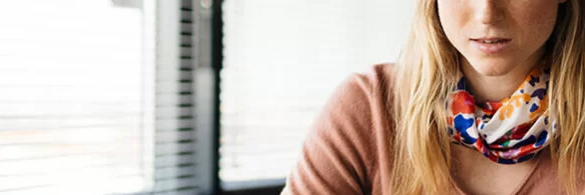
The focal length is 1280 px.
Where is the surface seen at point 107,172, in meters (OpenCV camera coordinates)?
(-0.34, 0.14, 2.44)

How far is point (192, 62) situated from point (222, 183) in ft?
0.88

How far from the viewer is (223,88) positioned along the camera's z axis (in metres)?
2.70

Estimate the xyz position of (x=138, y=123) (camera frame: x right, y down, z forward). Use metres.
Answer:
(-0.29, 0.05, 2.52)

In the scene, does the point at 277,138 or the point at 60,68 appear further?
the point at 277,138

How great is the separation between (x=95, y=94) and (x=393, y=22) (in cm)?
101

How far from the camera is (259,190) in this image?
2830mm

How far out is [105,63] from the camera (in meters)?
2.42

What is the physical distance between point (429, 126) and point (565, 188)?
7.8 inches

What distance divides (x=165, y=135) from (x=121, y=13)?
281mm

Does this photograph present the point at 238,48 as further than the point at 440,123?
Yes

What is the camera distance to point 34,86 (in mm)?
2225

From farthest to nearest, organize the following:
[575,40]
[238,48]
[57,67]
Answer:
1. [238,48]
2. [57,67]
3. [575,40]

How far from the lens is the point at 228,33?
8.92ft

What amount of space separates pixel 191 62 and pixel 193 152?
0.61 ft

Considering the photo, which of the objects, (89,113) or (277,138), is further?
(277,138)

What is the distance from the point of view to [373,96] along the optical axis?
1.73 metres

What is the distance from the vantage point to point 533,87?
164 centimetres

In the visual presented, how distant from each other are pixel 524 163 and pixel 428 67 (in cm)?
18

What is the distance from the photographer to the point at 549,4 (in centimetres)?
157

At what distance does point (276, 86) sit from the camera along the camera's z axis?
9.37ft

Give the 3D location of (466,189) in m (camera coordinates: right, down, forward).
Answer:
(0.23, 0.12, 1.70)

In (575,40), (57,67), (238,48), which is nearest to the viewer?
(575,40)
